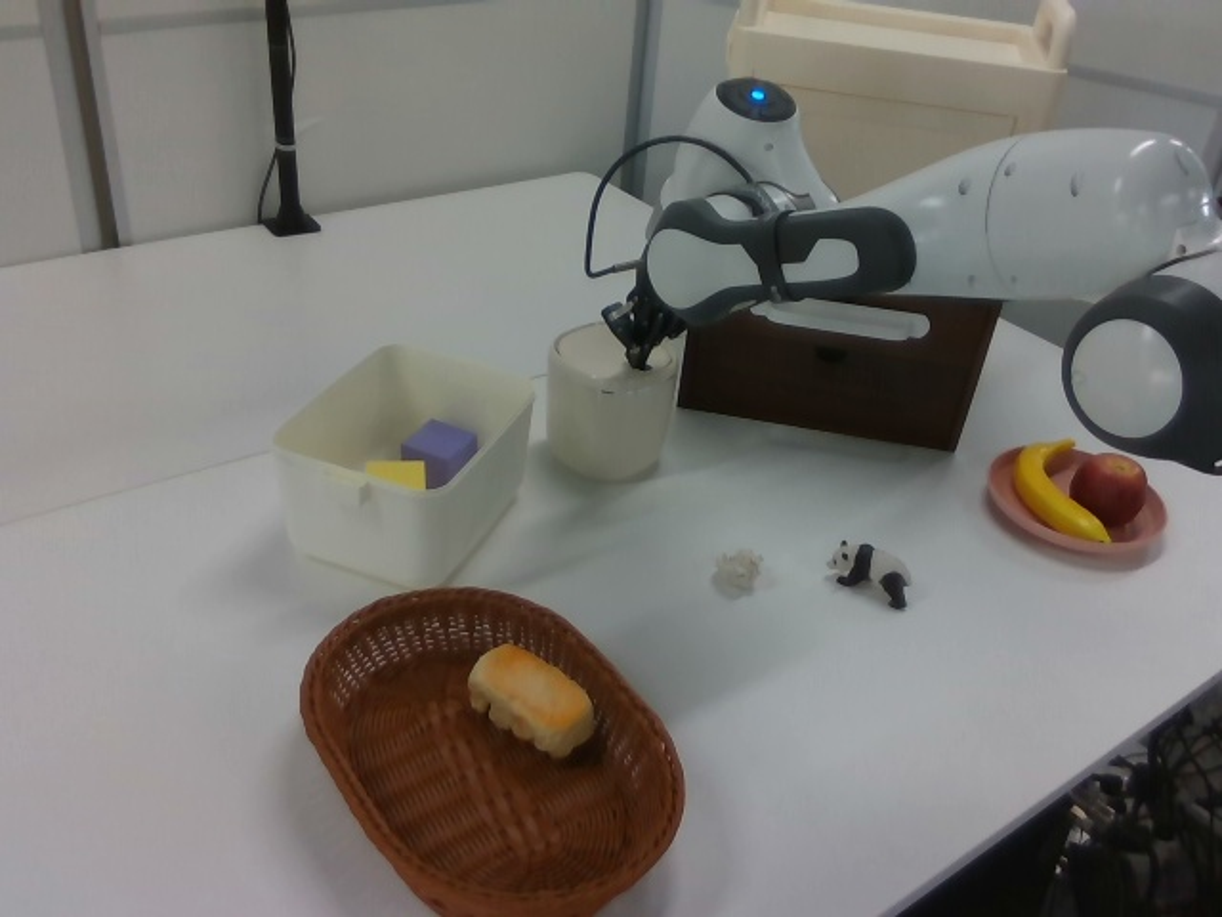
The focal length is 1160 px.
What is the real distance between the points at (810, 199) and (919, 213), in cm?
18.8
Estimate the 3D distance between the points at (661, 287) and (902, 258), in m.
0.22
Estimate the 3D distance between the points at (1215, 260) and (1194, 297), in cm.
5.7
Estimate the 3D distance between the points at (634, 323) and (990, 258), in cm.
49.7
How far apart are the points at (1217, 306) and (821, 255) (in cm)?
27.4
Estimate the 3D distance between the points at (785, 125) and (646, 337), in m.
0.30
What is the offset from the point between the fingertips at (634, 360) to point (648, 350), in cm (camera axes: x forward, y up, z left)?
-2.5, 0.8, -1.4
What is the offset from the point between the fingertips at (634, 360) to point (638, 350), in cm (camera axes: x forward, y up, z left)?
-2.9, 0.8, -0.3
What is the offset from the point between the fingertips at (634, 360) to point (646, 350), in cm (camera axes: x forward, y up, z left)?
-3.0, 0.7, -1.1
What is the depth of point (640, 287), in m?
1.14
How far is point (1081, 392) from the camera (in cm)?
66.6
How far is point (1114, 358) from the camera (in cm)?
63.9
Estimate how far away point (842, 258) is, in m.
0.82
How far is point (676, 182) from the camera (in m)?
1.03
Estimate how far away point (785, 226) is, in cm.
84.5
